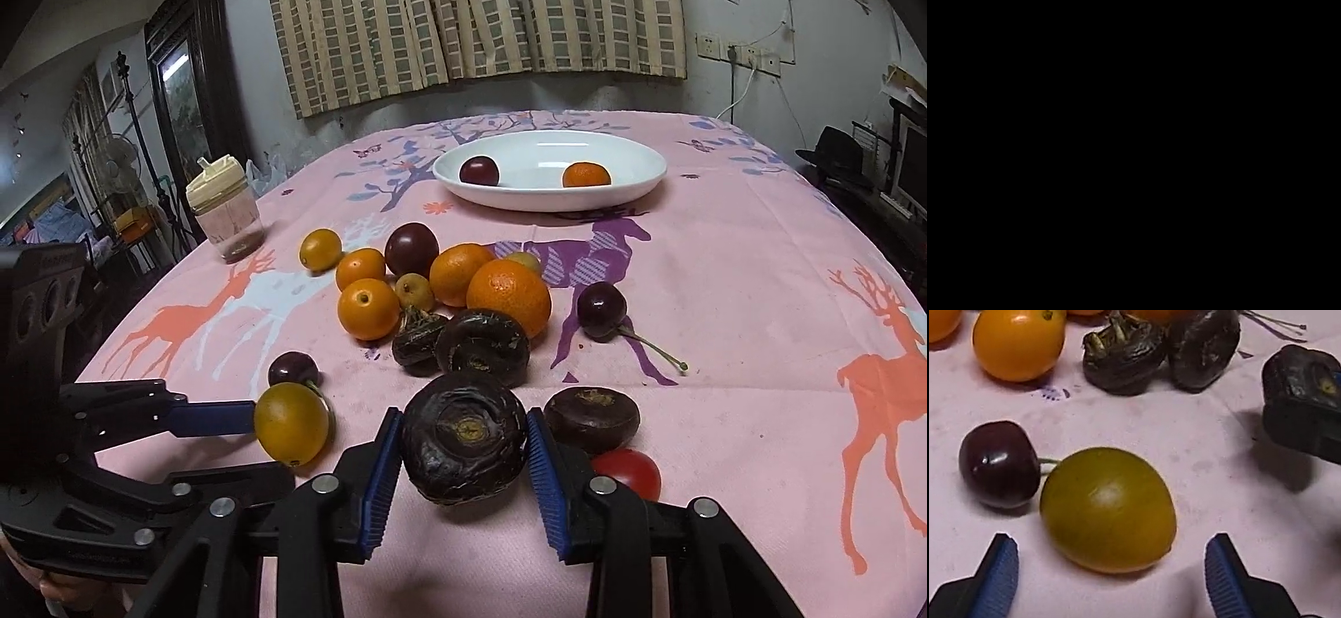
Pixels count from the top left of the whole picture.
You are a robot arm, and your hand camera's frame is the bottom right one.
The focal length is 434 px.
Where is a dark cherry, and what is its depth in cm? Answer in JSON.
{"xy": [999, 462], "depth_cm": 12.7}
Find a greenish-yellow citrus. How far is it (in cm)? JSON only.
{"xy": [1107, 510], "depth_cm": 11.4}
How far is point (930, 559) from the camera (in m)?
0.124
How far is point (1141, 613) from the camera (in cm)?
12.6
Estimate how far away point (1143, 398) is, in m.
0.185
